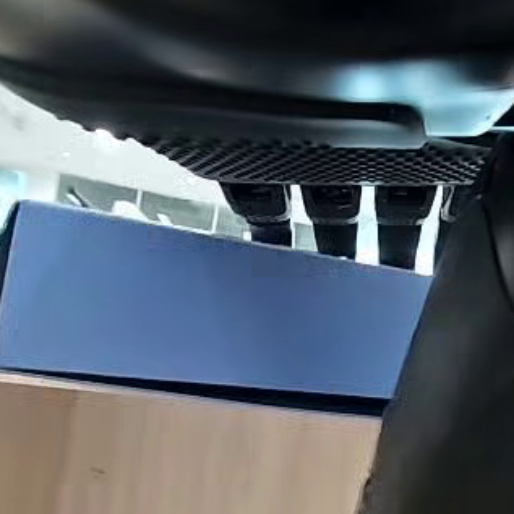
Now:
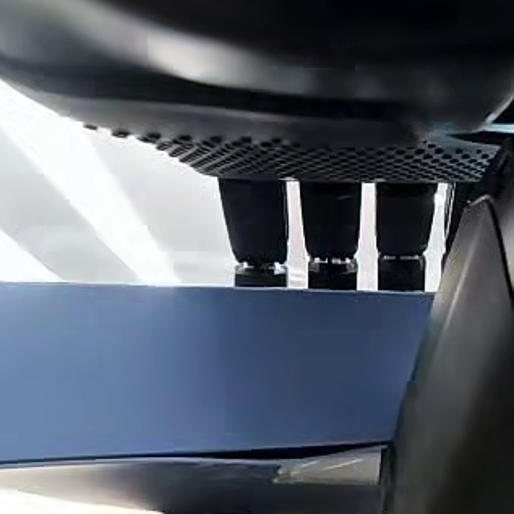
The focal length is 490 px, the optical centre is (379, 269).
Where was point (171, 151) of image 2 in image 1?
on the gripper
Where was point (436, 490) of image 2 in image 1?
on the gripper
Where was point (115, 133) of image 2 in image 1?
on the gripper
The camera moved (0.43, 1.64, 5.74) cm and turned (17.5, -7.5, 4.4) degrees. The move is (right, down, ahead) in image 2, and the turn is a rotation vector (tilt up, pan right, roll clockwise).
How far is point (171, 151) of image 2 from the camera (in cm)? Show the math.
In image 1: it moves with the camera, so can't triangulate
Depth ≈ 8.2 cm
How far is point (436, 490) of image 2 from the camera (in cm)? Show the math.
In image 1: it moves with the camera, so can't triangulate
Depth ≈ 7.3 cm
